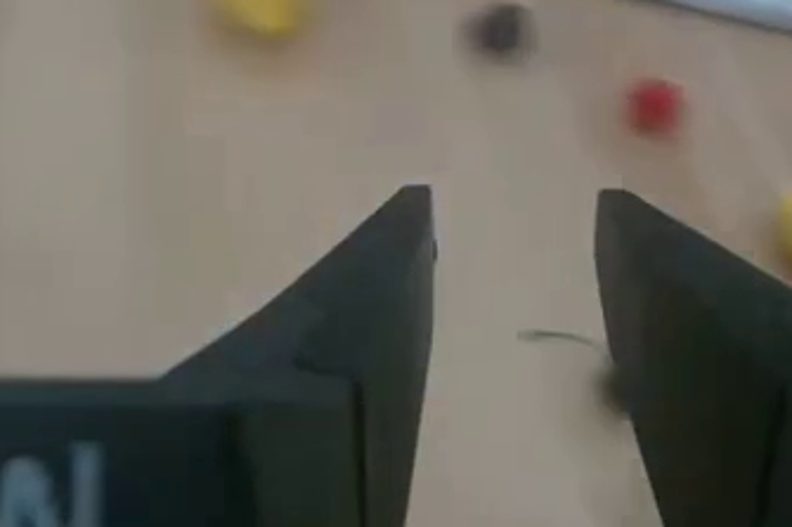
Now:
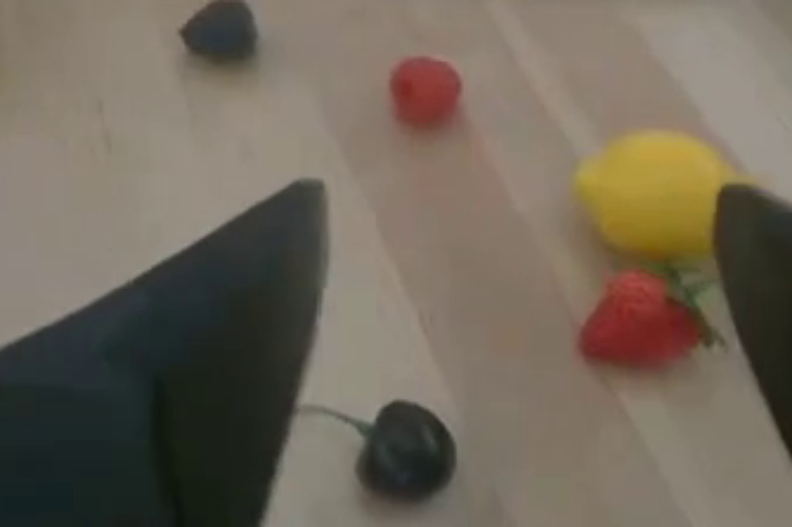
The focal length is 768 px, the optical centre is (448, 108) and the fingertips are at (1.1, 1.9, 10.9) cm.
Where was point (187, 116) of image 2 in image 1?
[475, 100]
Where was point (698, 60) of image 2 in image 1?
out of view
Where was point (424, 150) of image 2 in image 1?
[648, 154]
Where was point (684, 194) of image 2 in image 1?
out of view
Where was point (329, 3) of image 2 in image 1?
[576, 13]
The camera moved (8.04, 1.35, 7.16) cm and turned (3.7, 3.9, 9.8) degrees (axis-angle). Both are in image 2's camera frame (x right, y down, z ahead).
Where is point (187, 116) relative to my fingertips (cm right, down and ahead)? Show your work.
Match in image 1: (475, 100)
Lens distortion: small
With the camera's turn undone = (475, 100) rotated by (-3.7, -3.9, -9.8) degrees = (425, 149)
Shift in x = 425 - 187 = 238 px
Pixels from centre = 425 - 448 = -23 px
Depth = (focal length × move right - pixels from centre × move ahead) / shift = (768 × 8.04 - (-23) × 7.16) / 238 = (6174.72 - (-164.68)) / 238 = 6339.4 / 238 = 26.6 cm
Right of the camera = (x - centre x) × depth / focal length = (187 - 448) × 26.6 / 768 = -9.0 cm
Down from the camera = (y - centre y) × depth / focal length = (116 - 108) × 26.6 / 768 = 0.3 cm
Offset = (right, down, depth) - fingertips = (-9.0, 0.3, 26.6) - (1.1, 1.9, 10.9) = (-10.1, -1.6, 15.7) cm
Would the fingertips close on that exact spot? no
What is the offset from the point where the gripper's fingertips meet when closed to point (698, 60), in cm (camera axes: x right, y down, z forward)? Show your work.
Match in image 1: out of view, so can't triangulate
Estimated depth ≈ 32.8 cm
Right of the camera = (x - centre x) × depth / focal length = (698 - 448) × 32.8 / 768 = 10.7 cm
Down from the camera = (y - centre y) × depth / focal length = (60 - 108) × 32.8 / 768 = -2.0 cm
Offset = (right, down, depth) - fingertips = (10.7, -2.0, 32.8) - (1.1, 1.9, 10.9) = (9.6, -3.9, 21.9) cm
Would the fingertips close on that exact spot? no
